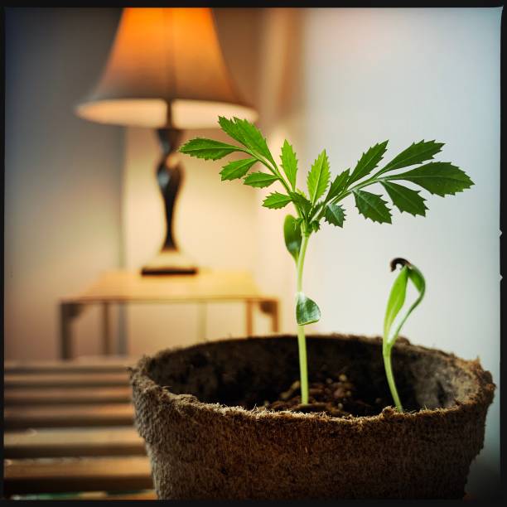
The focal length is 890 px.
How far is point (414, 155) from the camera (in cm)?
19.9
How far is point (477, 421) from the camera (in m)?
0.193
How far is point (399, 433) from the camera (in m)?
0.185
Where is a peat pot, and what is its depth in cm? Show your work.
Location: (311, 444)
Opposite edges: (135, 417), (483, 424)
Size in the image = √((483 − 135)² + (424 − 417)²) = 348 px
Physical size ≈ 7.5 cm
Distance from the camera = focal length × physical size ÷ size in the image = 890 × 7.5 ÷ 348 = 19.2 cm
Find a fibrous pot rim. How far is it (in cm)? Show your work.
Location: (282, 415)
Opposite edges: (131, 383), (494, 385)
Size in the image = √((494 − 131)² + (385 − 383)²) = 363 px
Physical size ≈ 8.0 cm
Distance from the camera = focal length × physical size ÷ size in the image = 890 × 8.0 ÷ 363 = 19.6 cm
